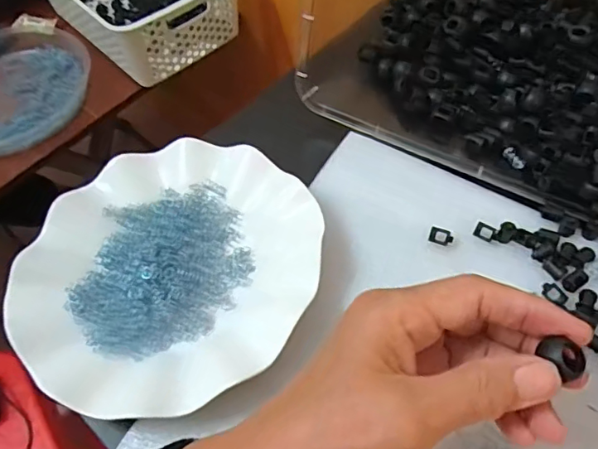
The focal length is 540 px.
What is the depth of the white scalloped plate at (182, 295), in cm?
32.9
